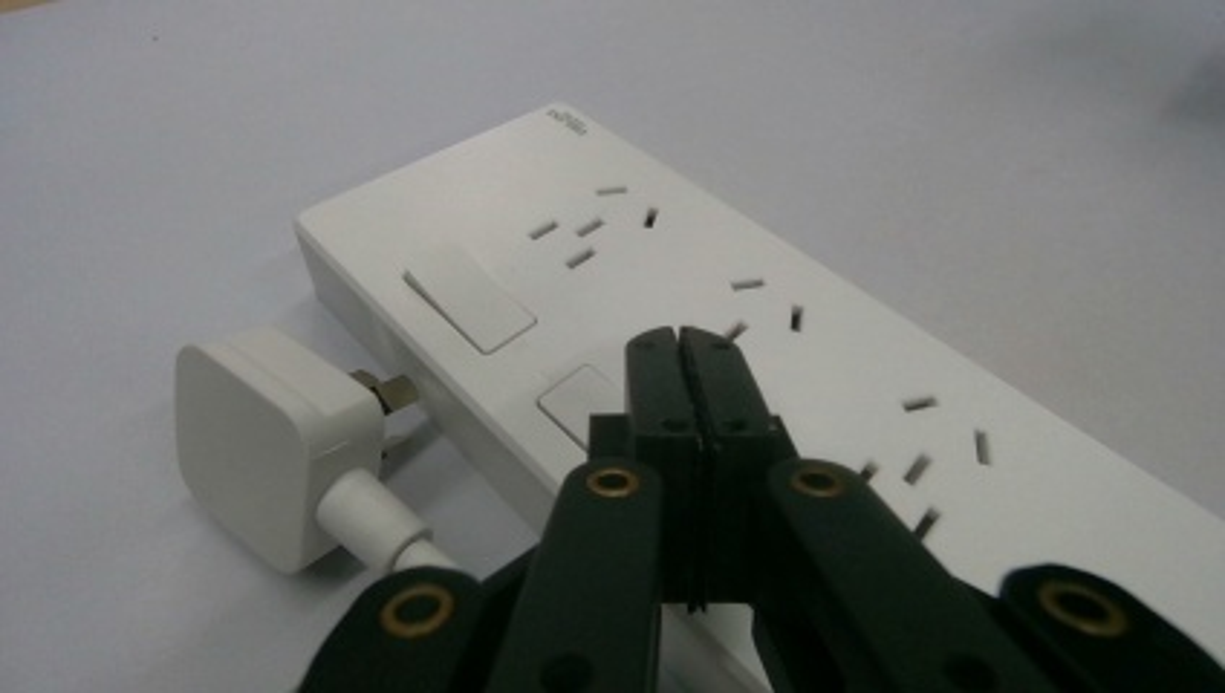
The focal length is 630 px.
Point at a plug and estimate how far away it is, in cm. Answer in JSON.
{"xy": [278, 420], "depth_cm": 9.7}
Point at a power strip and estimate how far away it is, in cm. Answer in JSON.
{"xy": [533, 246], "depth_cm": 14.3}
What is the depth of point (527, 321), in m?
0.128
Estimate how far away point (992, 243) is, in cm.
19.6
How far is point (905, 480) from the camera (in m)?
0.113
